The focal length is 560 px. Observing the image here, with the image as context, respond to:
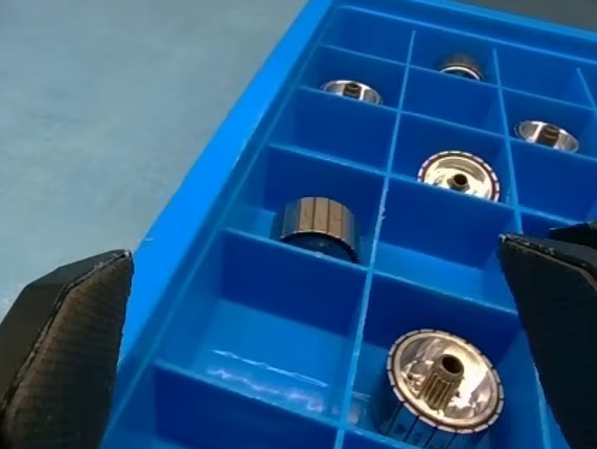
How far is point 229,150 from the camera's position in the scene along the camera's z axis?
18.8 centimetres

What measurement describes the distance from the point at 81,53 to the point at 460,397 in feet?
0.996

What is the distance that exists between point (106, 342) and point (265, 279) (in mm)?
107

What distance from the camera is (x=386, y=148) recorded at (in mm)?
276

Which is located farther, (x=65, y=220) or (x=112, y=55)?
(x=112, y=55)

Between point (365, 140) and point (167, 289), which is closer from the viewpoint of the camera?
point (167, 289)

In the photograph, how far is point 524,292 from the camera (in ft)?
0.331

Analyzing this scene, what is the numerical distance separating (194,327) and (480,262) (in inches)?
4.96

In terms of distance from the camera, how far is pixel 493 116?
0.969ft

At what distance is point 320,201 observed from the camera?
0.206 m

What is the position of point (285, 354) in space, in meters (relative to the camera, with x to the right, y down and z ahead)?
(-0.005, 0.045, 0.196)

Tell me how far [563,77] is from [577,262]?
0.992 feet

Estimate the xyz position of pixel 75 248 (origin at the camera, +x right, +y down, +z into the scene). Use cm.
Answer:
(-9.0, 1.0, 22.1)

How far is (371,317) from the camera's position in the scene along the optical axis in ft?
0.634

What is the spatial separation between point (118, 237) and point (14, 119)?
108mm

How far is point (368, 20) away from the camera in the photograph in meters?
0.351

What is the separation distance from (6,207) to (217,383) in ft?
0.477

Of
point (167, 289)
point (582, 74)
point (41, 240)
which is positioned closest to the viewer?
point (167, 289)

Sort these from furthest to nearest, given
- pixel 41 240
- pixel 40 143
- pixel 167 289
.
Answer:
pixel 40 143, pixel 41 240, pixel 167 289

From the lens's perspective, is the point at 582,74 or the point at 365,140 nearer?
the point at 365,140

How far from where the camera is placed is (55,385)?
7.0 centimetres

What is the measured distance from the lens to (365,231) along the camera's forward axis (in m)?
0.234

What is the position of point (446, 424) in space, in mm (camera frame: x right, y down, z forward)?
(40, 55, 159)
